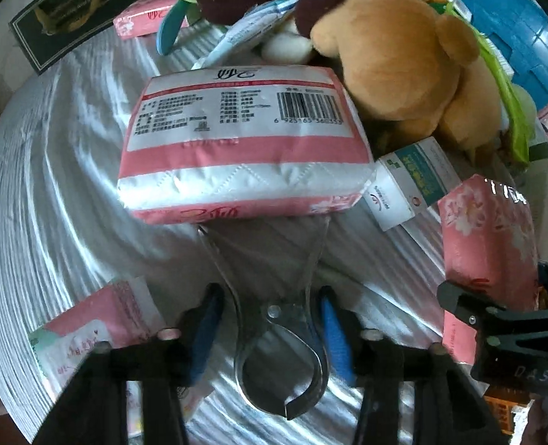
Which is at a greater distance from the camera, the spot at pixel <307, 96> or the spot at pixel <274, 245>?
spot at pixel <274, 245>
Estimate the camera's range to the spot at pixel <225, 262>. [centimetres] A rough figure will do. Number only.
13
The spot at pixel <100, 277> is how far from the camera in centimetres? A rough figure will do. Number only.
13
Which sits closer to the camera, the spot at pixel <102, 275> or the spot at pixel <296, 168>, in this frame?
spot at pixel <296, 168>
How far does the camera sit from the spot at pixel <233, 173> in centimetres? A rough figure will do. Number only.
11
